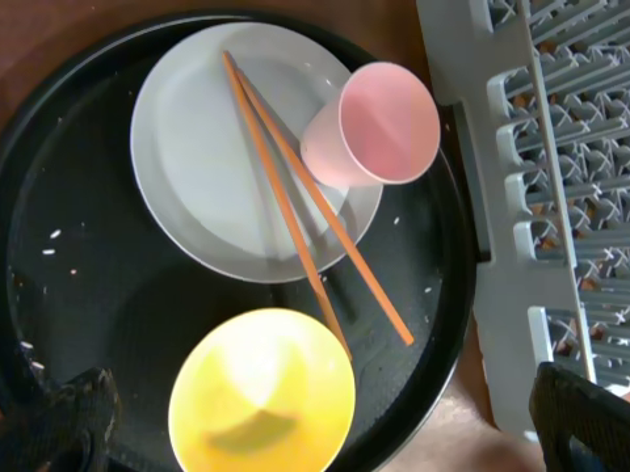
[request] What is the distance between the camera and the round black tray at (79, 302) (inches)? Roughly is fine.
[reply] ~11 inches.
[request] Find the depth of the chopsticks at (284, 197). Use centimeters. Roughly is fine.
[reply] ~31 centimeters.
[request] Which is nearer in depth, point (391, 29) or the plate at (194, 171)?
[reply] The plate at (194, 171).
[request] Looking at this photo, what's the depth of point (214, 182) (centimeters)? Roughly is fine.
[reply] ~31 centimeters.
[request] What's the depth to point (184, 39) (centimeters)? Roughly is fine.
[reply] ~29 centimeters.
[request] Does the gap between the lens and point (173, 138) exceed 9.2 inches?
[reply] Yes.
